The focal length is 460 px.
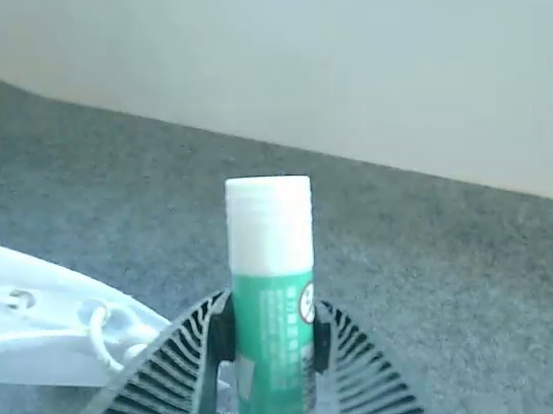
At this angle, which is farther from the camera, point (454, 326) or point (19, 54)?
point (19, 54)

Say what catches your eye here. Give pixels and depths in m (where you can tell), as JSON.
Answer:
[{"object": "green glue stick", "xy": [267, 257], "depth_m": 0.113}, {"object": "pouch", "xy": [21, 309]}]

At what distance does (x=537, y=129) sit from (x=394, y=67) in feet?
0.434

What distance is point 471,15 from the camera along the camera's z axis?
346 mm

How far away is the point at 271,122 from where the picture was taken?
1.610 feet

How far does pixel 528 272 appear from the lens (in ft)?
1.169

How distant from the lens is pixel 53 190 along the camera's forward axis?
459mm

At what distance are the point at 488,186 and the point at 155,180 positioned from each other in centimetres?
32.3

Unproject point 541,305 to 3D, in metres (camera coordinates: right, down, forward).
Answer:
(0.198, 0.074, 0.334)

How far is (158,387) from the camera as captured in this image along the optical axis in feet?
0.302

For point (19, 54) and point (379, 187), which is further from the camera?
point (19, 54)

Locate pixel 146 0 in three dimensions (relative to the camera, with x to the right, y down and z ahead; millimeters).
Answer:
(-123, -197, 450)

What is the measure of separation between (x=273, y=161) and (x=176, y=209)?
0.361 feet

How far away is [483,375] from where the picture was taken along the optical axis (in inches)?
11.82

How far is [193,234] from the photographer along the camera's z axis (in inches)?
16.01

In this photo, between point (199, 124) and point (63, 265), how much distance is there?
0.725ft

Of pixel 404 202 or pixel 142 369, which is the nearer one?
pixel 142 369

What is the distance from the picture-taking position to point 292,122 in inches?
18.91
